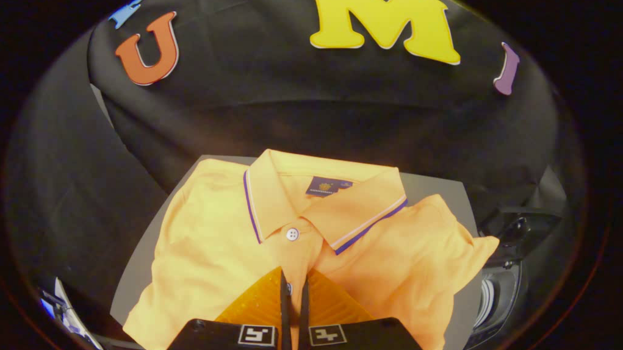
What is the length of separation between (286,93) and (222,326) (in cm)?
49.9

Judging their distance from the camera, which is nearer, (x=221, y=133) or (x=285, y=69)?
(x=285, y=69)

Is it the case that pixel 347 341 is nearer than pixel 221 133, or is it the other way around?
pixel 347 341

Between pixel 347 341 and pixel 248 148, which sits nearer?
pixel 347 341

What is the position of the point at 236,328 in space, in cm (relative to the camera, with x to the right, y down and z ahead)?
(-3.0, 7.1, 5.3)

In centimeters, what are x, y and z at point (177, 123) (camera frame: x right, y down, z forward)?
(-41.5, -20.5, 51.2)

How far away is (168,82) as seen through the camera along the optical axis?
0.39 m

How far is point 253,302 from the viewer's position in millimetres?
88

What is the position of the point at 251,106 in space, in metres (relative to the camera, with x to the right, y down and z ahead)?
(-0.151, -0.211, 0.481)

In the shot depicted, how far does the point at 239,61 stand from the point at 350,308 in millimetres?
518

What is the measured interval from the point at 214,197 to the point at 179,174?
25.84 inches

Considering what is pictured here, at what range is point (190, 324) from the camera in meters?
0.05

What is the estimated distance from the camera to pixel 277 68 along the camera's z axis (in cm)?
39.3

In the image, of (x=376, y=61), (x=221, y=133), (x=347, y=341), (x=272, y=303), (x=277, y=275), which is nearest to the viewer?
(x=347, y=341)

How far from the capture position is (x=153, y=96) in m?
0.42

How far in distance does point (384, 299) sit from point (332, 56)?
1.571 ft

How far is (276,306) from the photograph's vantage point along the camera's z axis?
8.6cm

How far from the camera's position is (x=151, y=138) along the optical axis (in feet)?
1.82

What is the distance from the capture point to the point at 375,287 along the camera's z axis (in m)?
0.14

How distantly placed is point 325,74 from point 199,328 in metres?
0.50

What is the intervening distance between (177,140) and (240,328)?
0.71m

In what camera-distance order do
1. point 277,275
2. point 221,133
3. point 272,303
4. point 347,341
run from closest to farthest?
point 347,341
point 272,303
point 277,275
point 221,133

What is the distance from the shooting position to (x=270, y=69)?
1.292 feet
